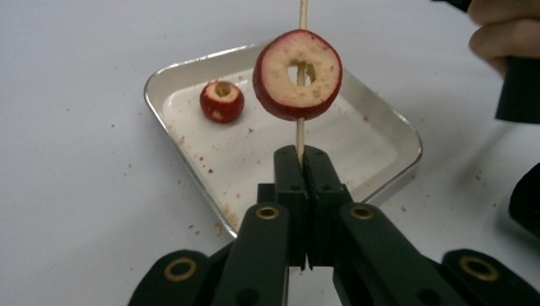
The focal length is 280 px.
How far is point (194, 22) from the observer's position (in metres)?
0.268

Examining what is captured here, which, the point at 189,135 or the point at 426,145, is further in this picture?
the point at 426,145

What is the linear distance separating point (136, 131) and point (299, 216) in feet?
0.464

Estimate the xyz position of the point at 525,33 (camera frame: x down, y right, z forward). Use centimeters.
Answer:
(-4.9, 10.5, 11.4)

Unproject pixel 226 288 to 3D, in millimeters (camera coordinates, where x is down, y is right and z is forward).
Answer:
(23, -8, 47)

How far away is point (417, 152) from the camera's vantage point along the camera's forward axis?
0.183 m

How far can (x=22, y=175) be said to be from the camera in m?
0.148

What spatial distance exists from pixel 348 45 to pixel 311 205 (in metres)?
0.260

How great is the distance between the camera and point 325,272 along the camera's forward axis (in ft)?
0.463

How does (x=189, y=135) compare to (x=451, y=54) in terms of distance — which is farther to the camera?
(x=451, y=54)

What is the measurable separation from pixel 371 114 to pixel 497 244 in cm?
11.6

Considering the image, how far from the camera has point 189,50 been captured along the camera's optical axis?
239mm

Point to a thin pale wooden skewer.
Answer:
[299,134]

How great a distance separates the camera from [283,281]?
49 mm

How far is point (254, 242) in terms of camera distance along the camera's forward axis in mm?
59

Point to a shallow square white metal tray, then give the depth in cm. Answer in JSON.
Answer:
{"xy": [395, 130], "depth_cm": 20.4}

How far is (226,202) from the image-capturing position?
154 mm

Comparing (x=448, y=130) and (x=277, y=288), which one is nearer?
(x=277, y=288)

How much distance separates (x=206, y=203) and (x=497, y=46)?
0.528 feet
